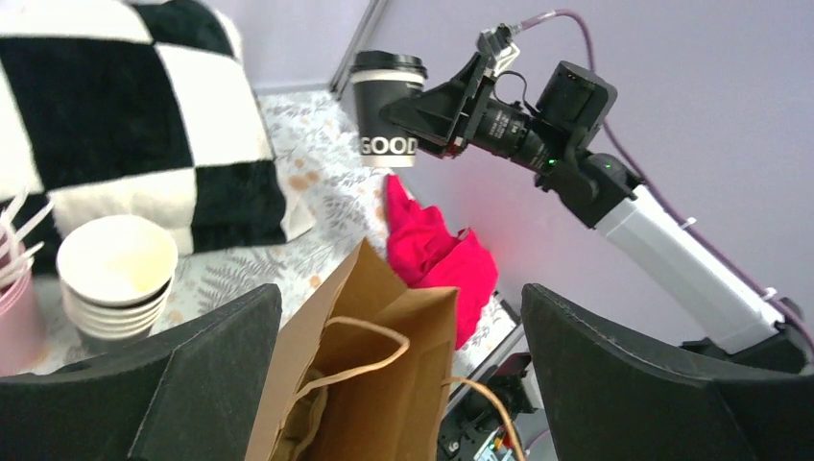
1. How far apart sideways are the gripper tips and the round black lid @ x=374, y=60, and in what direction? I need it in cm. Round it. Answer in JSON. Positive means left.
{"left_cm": 3}
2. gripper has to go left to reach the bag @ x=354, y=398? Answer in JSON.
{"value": true}
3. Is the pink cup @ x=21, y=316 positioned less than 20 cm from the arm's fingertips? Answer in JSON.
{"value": false}
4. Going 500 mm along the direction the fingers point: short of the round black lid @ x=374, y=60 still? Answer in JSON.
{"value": false}
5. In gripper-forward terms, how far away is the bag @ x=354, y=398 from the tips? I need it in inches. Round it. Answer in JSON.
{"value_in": 3}
